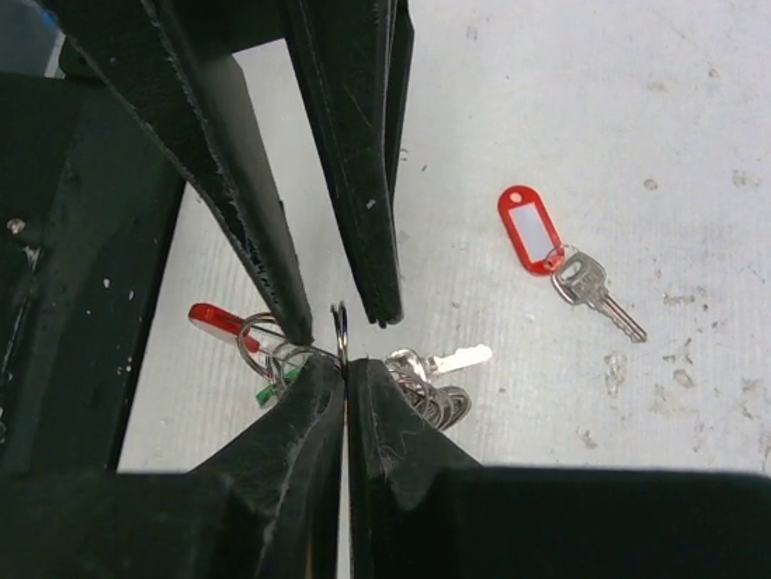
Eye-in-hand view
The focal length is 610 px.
- Is the right half of the image free of the red tag @ (532, 232)?
(A) yes
(B) no
- (B) no
- If I push the red-tagged key @ (226, 333) from its left side, will it move away from the centre or toward the centre of the photo?
(A) toward the centre
(B) away from the centre
- (A) toward the centre
- To place a caption next to the red tag @ (532, 232) inside the gap between the red tag @ (532, 232) and the gripper, should it sit to the left or right of the red tag @ (532, 232)?
(A) right
(B) left
- (B) left
